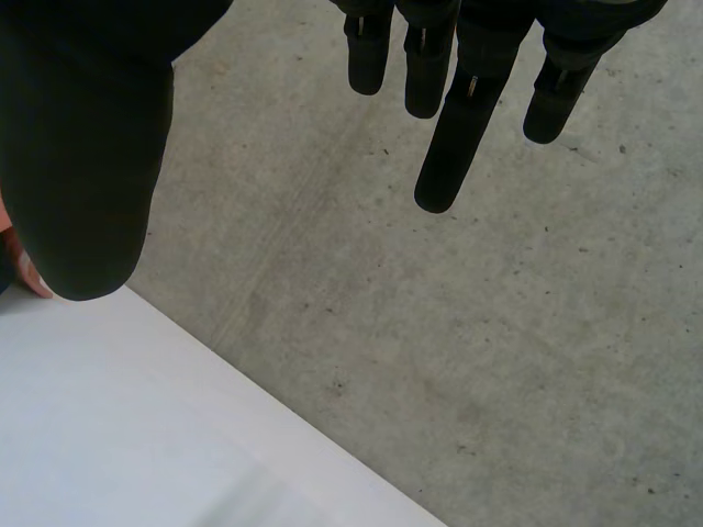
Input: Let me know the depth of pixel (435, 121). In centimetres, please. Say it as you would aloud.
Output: Sixty-six centimetres
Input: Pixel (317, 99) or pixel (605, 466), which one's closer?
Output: Pixel (605, 466)
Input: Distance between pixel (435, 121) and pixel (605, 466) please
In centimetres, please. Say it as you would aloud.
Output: Fifty-five centimetres
